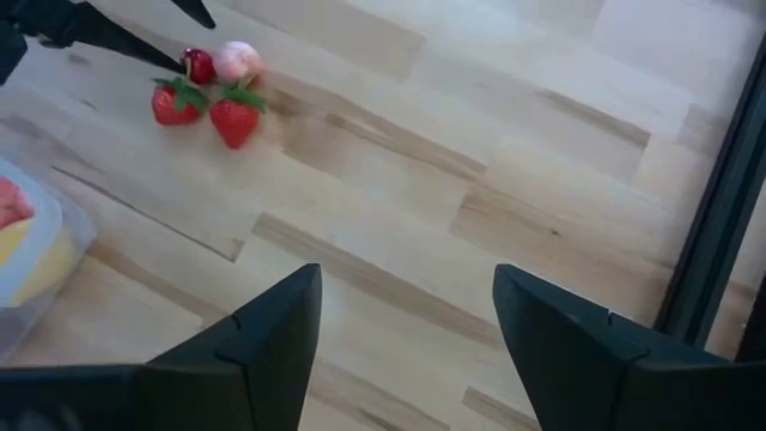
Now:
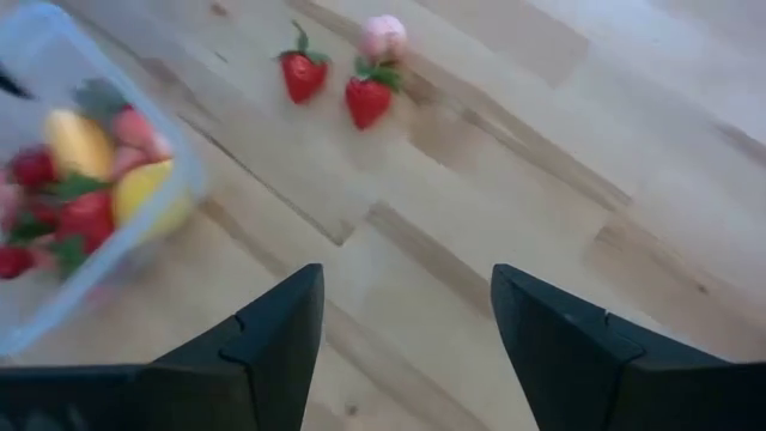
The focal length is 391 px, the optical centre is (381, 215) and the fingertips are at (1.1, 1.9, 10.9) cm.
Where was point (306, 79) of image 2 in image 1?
[173, 111]
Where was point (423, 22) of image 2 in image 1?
[274, 41]
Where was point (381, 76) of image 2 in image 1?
[242, 97]
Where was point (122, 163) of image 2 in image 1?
out of view
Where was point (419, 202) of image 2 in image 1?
[301, 207]
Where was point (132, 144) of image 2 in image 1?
[1, 205]
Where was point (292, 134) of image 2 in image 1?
[172, 166]
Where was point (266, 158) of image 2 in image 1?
[149, 193]
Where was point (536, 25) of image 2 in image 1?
[376, 30]
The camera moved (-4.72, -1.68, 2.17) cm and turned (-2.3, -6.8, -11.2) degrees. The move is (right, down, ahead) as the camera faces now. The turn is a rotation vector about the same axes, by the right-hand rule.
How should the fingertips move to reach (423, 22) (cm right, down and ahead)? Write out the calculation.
In image 1: (274, 41)
Lens distortion: small
Corrected for the turn = (274, 41) rotated by (2.3, 6.8, 11.2) degrees = (358, 13)
Shift in x = 358 - 423 = -65 px
Pixels from centre = 358 - 381 = -23 px
Depth = (focal length × move right - pixels from centre × move ahead) / shift = (391 × (-4.72) - (-23) × 2.17) / (-65) = (-1845.52 - (-49.91)) / (-65) = -1795.61 / (-65) = 27.6 cm
Right of the camera = (x - centre x) × depth / focal length = (423 - 381) × 27.6 / 391 = 3.0 cm
Down from the camera = (y - centre y) × depth / focal length = (22 - 215) × 27.6 / 391 = -13.6 cm
Offset = (right, down, depth) - fingertips = (3.0, -13.6, 27.6) - (1.1, 1.9, 10.9) = (1.9, -15.5, 16.7) cm
If I closed now, would that point be between the fingertips? no
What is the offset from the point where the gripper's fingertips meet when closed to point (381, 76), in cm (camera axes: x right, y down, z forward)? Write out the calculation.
In image 1: (242, 97)
Lens distortion: small
Corrected for the turn = (242, 97) rotated by (2.3, 6.8, 11.2) degrees = (317, 64)
Shift in x = 317 - 381 = -64 px
Pixels from centre = 317 - 381 = -64 px
Depth = (focal length × move right - pixels from centre × move ahead) / shift = (391 × (-4.72) - (-64) × 2.17) / (-64) = (-1845.52 - (-138.88)) / (-64) = -1706.64 / (-64) = 26.7 cm
Right of the camera = (x - centre x) × depth / focal length = (381 - 381) × 26.7 / 391 = 0.0 cm
Down from the camera = (y - centre y) × depth / focal length = (76 - 215) × 26.7 / 391 = -9.5 cm
Offset = (right, down, depth) - fingertips = (0.0, -9.5, 26.7) - (1.1, 1.9, 10.9) = (-1.1, -11.4, 15.8) cm
If I closed now, would that point be between the fingertips? no
